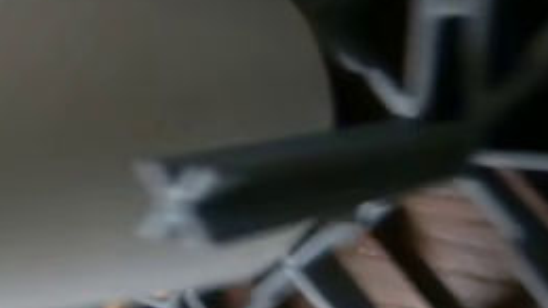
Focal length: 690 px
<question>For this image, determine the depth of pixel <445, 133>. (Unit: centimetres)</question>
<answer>13.1 cm</answer>
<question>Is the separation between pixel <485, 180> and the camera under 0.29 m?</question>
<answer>yes</answer>
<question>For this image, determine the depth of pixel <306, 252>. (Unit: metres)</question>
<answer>0.160 m</answer>
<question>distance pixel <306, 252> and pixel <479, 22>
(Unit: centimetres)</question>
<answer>5.8 cm</answer>
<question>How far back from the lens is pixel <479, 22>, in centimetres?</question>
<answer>13.6 cm</answer>
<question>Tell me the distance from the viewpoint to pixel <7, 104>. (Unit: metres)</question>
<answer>0.092 m</answer>
